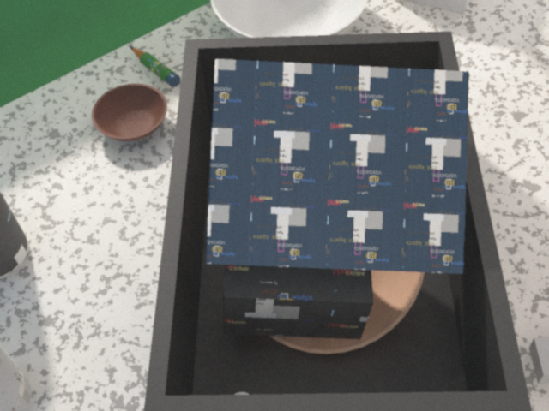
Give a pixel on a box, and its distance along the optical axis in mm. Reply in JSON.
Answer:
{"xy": [338, 167], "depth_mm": 546}

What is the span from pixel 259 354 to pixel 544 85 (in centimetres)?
45.6

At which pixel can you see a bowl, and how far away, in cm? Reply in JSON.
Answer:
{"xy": [129, 112], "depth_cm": 82.2}

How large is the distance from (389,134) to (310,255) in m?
0.109

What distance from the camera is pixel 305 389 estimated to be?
62.1 centimetres

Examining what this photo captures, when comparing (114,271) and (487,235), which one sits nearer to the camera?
(487,235)

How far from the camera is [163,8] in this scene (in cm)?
101.8

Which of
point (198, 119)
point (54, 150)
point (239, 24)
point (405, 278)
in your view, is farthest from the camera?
point (239, 24)

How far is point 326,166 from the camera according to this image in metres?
0.545

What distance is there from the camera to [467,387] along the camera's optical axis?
61.1 cm

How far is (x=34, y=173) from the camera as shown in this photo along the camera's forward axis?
0.781 metres

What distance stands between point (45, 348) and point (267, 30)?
18.24 inches

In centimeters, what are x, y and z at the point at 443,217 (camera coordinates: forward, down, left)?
(54.7, 0.9, -12.7)

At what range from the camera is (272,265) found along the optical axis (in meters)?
0.540

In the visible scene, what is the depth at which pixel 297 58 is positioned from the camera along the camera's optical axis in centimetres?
71.9

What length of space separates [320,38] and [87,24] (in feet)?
1.273

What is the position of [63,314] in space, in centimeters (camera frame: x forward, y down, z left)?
(67.7, 10.2, 19.6)

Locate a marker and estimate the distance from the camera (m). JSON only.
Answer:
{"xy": [157, 67], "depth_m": 0.849}

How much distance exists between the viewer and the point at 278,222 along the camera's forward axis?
1.778 ft

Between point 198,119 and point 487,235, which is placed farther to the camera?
point 198,119
